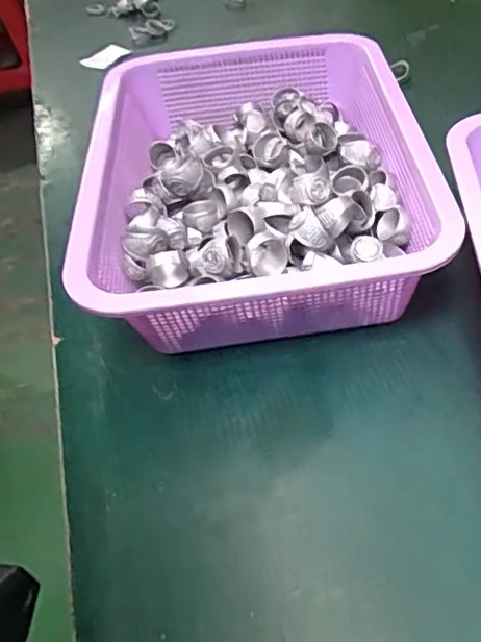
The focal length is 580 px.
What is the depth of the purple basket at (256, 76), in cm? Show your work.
Opposite edges: (71, 220), (465, 220)
Physical size ≈ 28.8 cm
Size in pixels = 465 - 71 = 394 px
Distance = focal length × physical size / size in pixels = 580 × 28.8 / 394 = 42.4 cm
